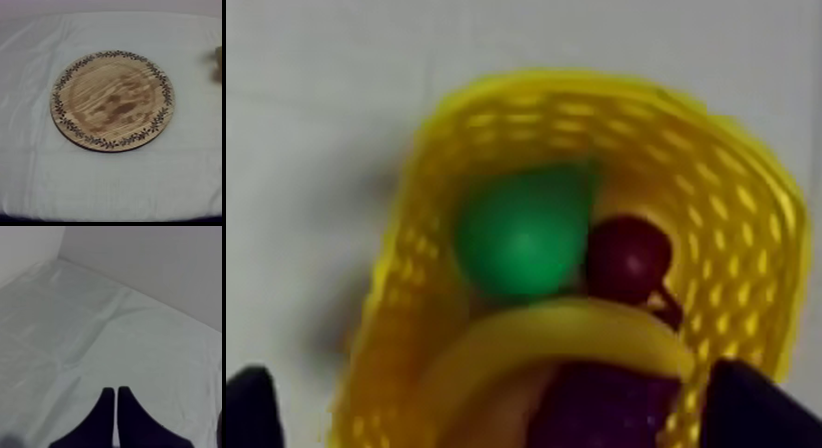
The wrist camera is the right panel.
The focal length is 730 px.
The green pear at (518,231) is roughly 6 cm across.
